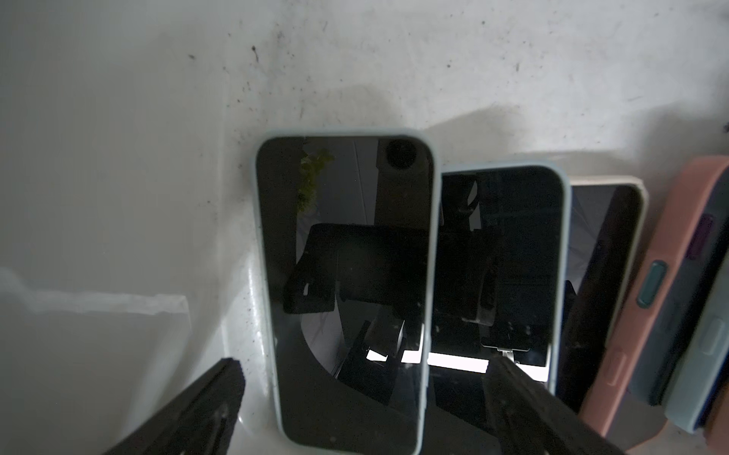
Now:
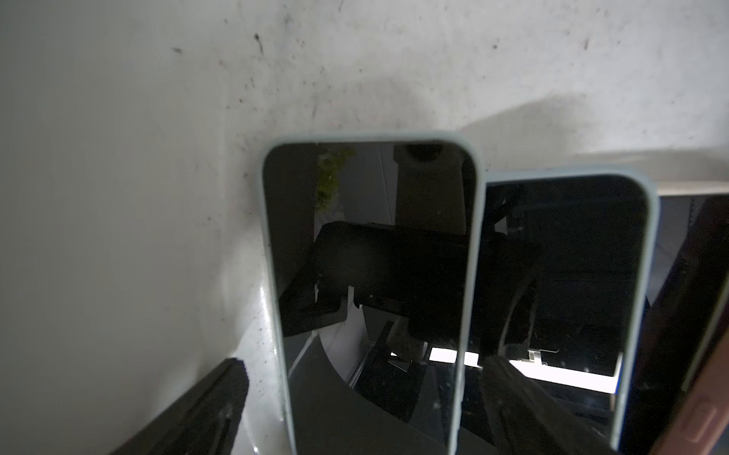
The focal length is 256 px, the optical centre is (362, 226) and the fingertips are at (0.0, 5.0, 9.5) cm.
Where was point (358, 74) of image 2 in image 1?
[339, 83]
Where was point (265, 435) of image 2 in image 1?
[252, 412]
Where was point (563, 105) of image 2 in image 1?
[503, 114]
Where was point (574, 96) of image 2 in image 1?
[511, 107]
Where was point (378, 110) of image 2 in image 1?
[356, 112]
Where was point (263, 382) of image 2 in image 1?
[251, 361]
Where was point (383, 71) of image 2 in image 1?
[360, 81]
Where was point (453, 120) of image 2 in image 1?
[418, 123]
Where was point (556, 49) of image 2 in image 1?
[495, 69]
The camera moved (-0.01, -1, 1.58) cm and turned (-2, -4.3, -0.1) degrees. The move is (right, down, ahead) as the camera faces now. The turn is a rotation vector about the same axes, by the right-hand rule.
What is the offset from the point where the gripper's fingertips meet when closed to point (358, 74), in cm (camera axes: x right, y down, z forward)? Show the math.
In image 1: (339, 83)
Lens distortion: small
Corrected for the turn = (339, 83) rotated by (2, 4.3, 0.1) degrees = (358, 72)
Parallax in y = 72 - 74 = -2 px, too small to triangulate
Depth by eye: about 8.5 cm
Right of the camera: about -0.1 cm
Down from the camera: about -4.8 cm
From the fingertips = (right, down, depth) - fingertips = (-0.1, -4.8, 8.5) - (0.0, 5.0, 9.5) = (-0.1, -9.8, -1.0) cm
Would the fingertips close on that exact spot? no
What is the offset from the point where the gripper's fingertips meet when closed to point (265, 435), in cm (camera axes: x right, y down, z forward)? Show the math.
In image 1: (252, 412)
Lens distortion: small
Corrected for the turn = (252, 412) rotated by (2, 4.3, 0.1) degrees = (276, 394)
Parallax in y = 394 - 435 = -41 px
Pixels from centre = 394 - 226 = 168 px
Depth = (focal length * move down - pixels from centre * move ahead) / parallax = (256 * (-1) - 168 * 1.58) / (-41) = (-256 - 265.44) / (-41) = -521.44 / (-41) = 12.7 cm
Right of the camera: about -4.8 cm
Down from the camera: about 9.8 cm
From the fingertips = (right, down, depth) - fingertips = (-4.8, 9.8, 12.7) - (0.0, 5.0, 9.5) = (-4.8, 4.8, 3.2) cm
Would the fingertips close on that exact spot? no
